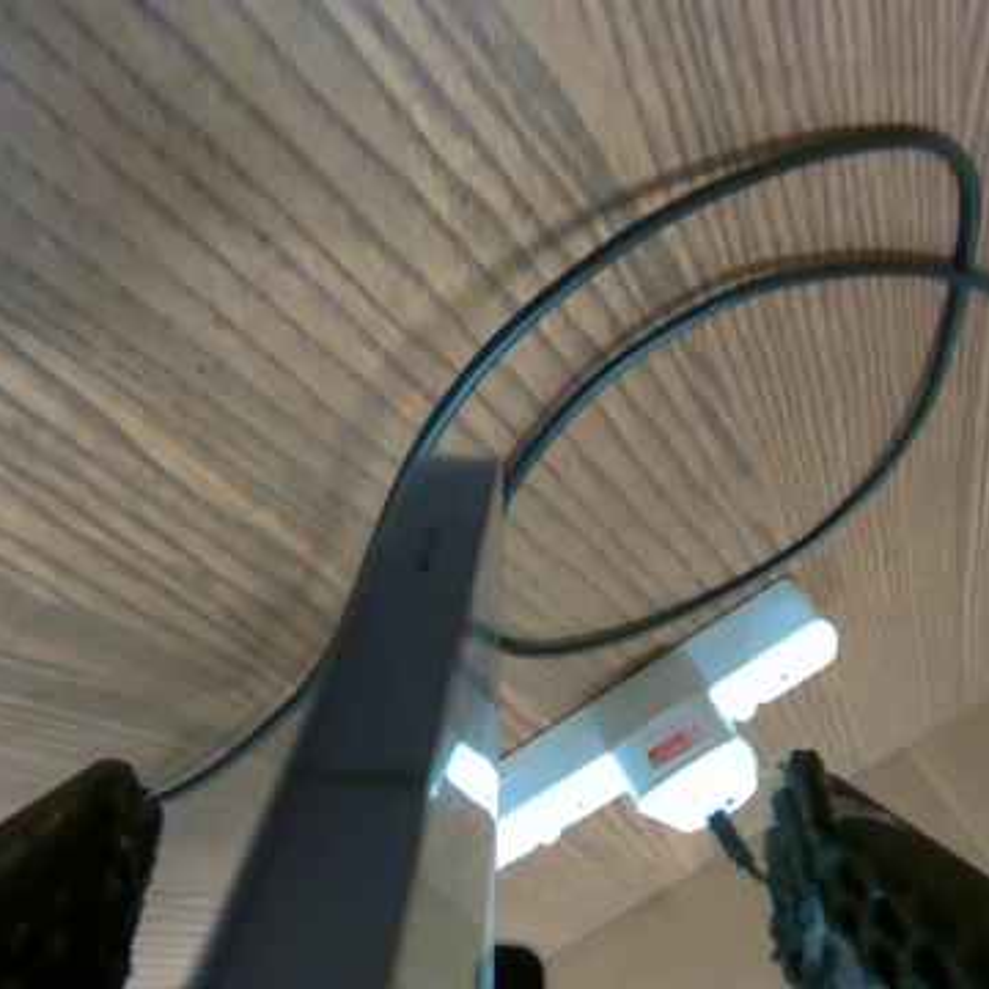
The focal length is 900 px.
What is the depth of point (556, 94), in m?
0.18
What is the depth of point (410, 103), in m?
0.17
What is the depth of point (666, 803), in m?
0.36
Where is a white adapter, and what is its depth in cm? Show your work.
Pixel: (652, 743)
Edge pixels: (624, 683), (709, 814)
Size in pixels = √((709 - 624)² + (814 - 683)²) = 156 px
Actual size ≈ 6.3 cm
Distance = focal length · actual size / size in pixels = 900 · 6.3 / 156 = 36.3 cm
